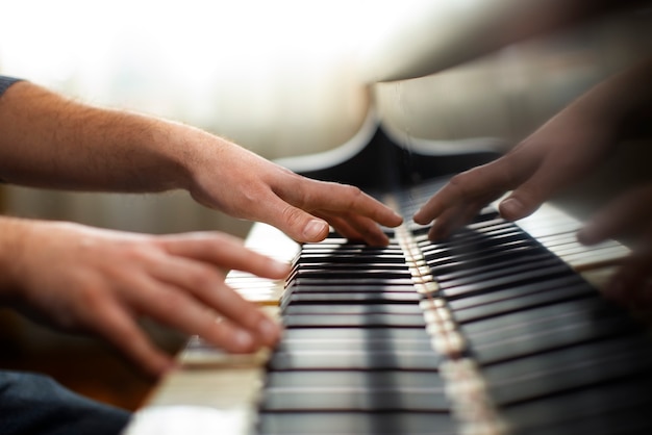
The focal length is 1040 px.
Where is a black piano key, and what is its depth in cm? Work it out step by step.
Position in the image: (354, 391)
Opposite edges: (265, 391), (444, 393)
Size in pixels = √((444 − 265)² + (393 − 391)²) = 179 px
Real size ≈ 9.3 cm
Distance = focal length × real size / size in pixels = 1040 × 9.3 / 179 = 54.0 cm
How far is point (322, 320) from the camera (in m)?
0.625
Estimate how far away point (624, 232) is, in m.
0.509
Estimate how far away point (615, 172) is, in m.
0.511
